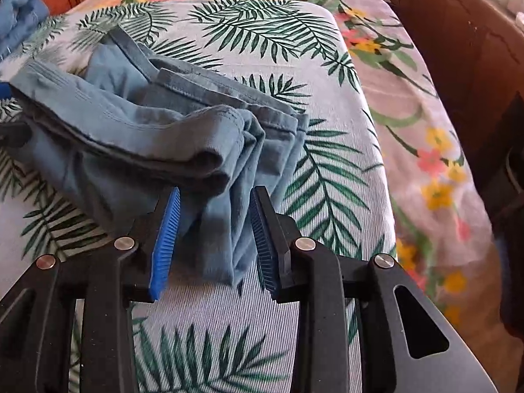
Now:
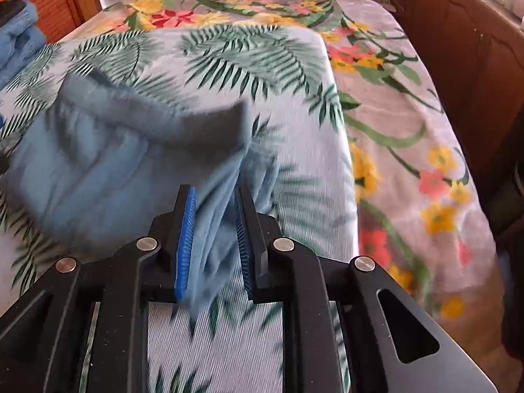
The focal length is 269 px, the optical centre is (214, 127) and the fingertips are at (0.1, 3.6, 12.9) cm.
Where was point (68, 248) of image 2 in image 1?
[87, 212]
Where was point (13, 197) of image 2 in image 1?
[22, 162]
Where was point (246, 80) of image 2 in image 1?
[265, 45]
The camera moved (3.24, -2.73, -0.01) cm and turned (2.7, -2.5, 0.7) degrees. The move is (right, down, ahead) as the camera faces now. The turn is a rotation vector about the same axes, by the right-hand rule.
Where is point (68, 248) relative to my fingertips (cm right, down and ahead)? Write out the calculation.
In image 1: (87, 212)
Lens distortion: too large to triangulate
Estimated depth ~ 15.5 cm
Right of the camera ~ -10.3 cm
Down from the camera ~ 8.5 cm
Offset = (right, down, depth) - fingertips = (-10.3, 8.5, 15.5) - (0.1, 3.6, 12.9) = (-10.4, 4.9, 2.6) cm
Between the fingers? no
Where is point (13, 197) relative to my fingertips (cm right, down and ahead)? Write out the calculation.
In image 1: (22, 162)
Lens distortion: too large to triangulate
Estimated depth ~ 18.0 cm
Right of the camera ~ -17.6 cm
Down from the camera ~ 6.1 cm
Offset = (right, down, depth) - fingertips = (-17.6, 6.1, 18.0) - (0.1, 3.6, 12.9) = (-17.7, 2.5, 5.1) cm
Between the fingers? no
